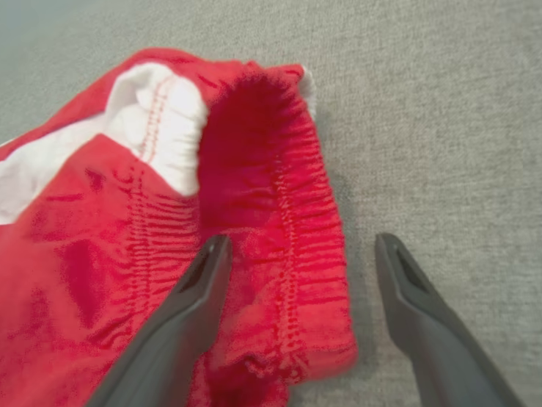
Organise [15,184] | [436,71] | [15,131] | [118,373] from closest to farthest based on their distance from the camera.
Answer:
[118,373]
[436,71]
[15,184]
[15,131]

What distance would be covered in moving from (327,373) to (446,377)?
34 mm

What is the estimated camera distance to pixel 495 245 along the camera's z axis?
9.2 centimetres

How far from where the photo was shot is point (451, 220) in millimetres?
100

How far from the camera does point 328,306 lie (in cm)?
9.4

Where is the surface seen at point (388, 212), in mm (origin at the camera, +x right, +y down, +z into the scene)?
(36, 3, 109)

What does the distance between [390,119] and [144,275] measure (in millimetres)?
93

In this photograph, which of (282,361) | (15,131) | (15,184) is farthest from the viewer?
(15,131)

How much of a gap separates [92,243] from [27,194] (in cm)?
6.9

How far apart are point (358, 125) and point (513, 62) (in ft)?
0.17

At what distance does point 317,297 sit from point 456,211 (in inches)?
1.82

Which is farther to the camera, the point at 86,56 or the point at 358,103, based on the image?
the point at 86,56

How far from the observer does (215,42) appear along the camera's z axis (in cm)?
19.2

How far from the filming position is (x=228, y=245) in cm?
10.4

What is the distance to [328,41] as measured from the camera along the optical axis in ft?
0.51

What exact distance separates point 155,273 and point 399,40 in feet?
0.40

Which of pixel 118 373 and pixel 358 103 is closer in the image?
pixel 118 373

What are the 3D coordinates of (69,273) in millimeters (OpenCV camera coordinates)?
(-59, 21, 107)

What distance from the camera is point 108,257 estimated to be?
0.11 meters

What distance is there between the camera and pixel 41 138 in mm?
155

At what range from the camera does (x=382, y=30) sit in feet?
0.47

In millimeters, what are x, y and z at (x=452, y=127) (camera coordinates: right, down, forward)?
(57, -24, 112)
